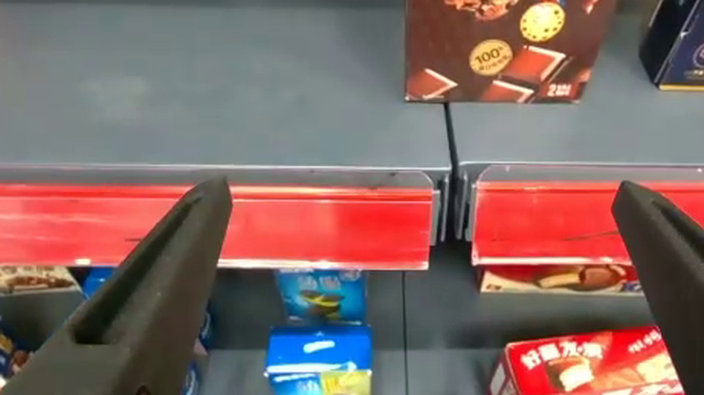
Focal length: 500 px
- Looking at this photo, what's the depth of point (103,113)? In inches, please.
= 10.2
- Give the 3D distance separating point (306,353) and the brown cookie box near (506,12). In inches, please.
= 14.3
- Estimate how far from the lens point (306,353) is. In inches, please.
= 18.7
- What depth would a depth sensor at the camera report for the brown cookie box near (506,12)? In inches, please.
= 8.5
